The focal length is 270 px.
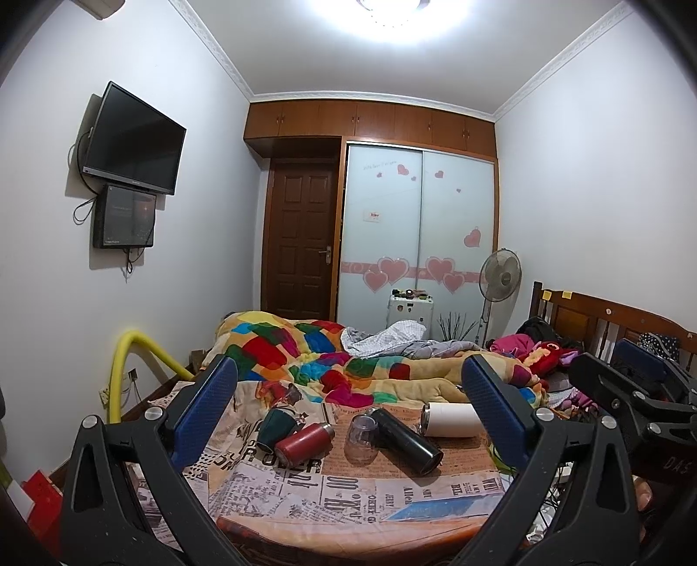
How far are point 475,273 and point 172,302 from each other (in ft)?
8.248

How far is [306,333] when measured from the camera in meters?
1.271

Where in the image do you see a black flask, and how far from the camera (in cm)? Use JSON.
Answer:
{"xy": [405, 440], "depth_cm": 45.0}

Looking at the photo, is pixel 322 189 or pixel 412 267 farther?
pixel 322 189

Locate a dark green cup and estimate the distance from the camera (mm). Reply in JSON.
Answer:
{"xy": [273, 426], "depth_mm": 471}

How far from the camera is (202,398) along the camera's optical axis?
81 mm

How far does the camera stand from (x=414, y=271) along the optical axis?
237.4cm

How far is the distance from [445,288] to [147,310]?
235.0 cm

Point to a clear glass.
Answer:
(362, 444)

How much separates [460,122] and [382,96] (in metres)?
0.825

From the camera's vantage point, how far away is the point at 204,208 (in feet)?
5.841

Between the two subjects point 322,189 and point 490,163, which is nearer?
point 490,163

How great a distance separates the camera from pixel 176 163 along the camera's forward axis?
1.234 metres

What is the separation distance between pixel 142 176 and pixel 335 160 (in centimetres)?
226.9

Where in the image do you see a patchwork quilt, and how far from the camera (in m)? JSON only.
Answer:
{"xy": [323, 362], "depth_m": 1.077}

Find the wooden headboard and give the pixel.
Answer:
(610, 318)

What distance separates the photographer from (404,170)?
2290mm

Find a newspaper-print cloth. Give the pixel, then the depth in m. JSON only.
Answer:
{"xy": [331, 483], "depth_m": 0.387}

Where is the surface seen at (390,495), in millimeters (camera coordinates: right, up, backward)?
(75, -384, -358)

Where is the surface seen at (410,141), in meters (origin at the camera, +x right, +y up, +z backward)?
(0.572, 1.297, -2.221)

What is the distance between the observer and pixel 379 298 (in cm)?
241.4

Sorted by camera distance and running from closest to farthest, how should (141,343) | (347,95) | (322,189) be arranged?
1. (141,343)
2. (347,95)
3. (322,189)

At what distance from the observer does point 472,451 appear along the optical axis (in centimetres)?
45.6
